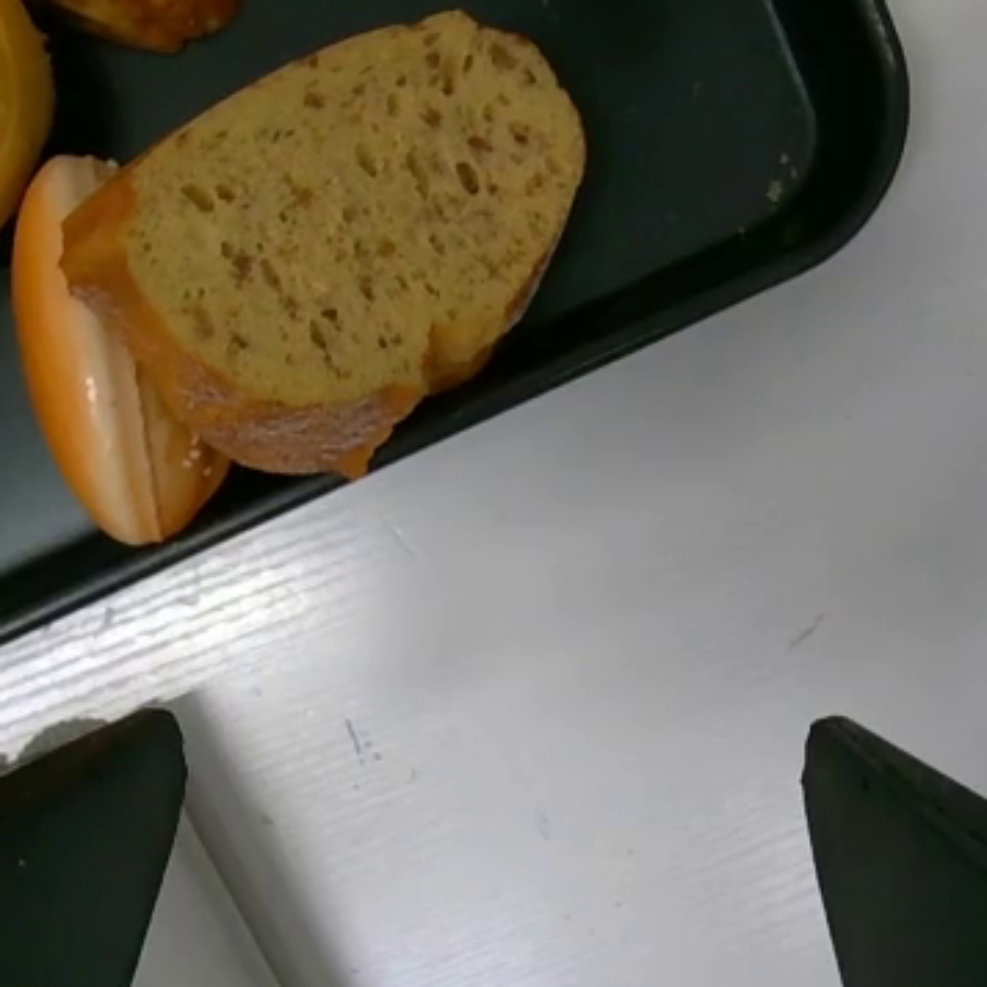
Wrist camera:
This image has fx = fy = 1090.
What's the z-distance of the slice from the camera? A rough figure will do.
around 222 millimeters
What's the end-to-end length of the slice? A rough figure will do.
around 110 millimeters
What width must the gripper clear to close on the slice? A rough figure will do.
around 73 millimeters
